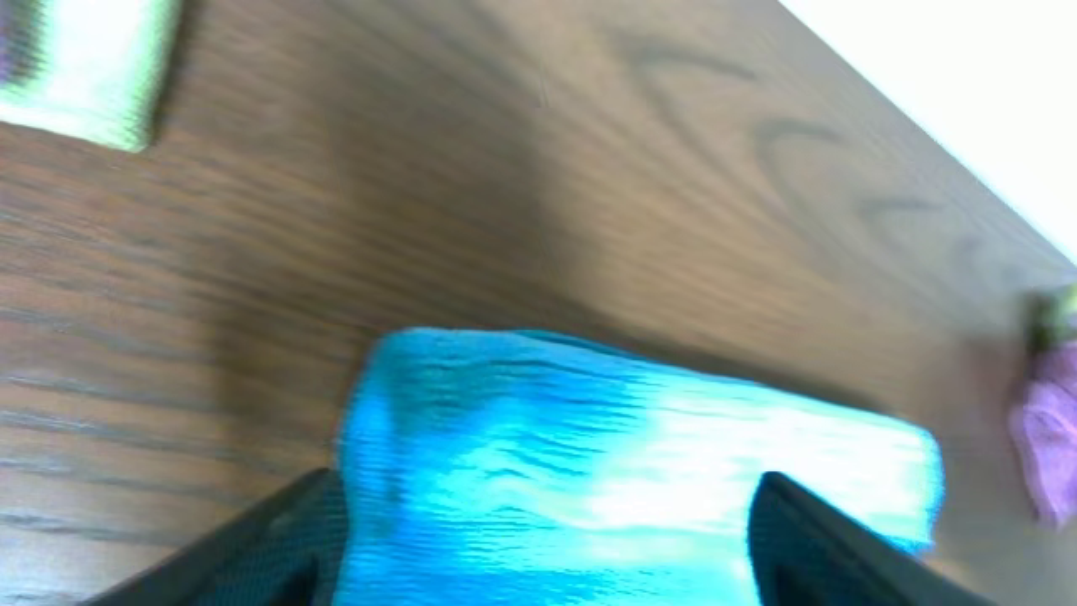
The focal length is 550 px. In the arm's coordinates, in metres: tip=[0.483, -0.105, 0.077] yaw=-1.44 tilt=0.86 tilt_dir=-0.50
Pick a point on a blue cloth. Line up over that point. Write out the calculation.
Blue cloth: pixel (556, 462)
Spot straight below the gripper: (415, 469)
Offset right in the picture ≈ 0.039 m
Offset up in the picture ≈ 0.001 m
Picture right, in the arm's axes = (cos(yaw), sin(yaw)) = (cos(-1.44), sin(-1.44)) = (0.130, -0.991)
Picture up, in the arm's axes = (-sin(yaw), cos(yaw)) = (0.991, 0.130)
Move = offset right * picture right + offset up * picture up = 0.039 * (0.130, -0.991) + 0.001 * (0.991, 0.130) = (0.006, -0.039) m
Target = tip + move = (0.483, -0.105) + (0.006, -0.039) = (0.489, -0.144) m
Distance to move = sqrt(0.006^2 + (-0.039)^2) = 0.039 m
Lined up to begin with (within 0.02 m)? 0.039 >= 0.02, so no
